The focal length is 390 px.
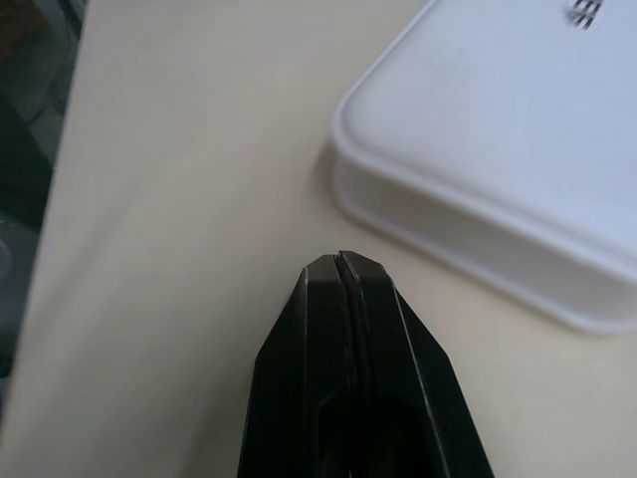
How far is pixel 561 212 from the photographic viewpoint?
0.084 metres

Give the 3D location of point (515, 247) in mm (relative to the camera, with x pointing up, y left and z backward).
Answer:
(-2, -48, -93)

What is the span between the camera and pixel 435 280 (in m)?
0.103

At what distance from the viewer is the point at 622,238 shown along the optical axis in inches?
3.16

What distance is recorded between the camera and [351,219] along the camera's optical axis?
0.359 feet

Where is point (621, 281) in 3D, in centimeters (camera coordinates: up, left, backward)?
(-0.9, -6.5, -8.2)

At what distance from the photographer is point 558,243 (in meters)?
0.083

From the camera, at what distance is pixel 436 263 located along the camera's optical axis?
0.105 meters

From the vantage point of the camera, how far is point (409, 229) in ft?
0.346

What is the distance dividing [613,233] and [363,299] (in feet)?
0.185

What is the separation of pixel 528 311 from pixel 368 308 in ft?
0.180

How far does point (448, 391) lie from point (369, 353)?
0.53 inches

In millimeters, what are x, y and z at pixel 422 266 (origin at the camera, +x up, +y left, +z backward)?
(-7, -29, -105)

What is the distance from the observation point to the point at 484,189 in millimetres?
88

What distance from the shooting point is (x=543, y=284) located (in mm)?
96

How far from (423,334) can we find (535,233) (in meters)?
0.037

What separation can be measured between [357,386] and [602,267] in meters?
0.062
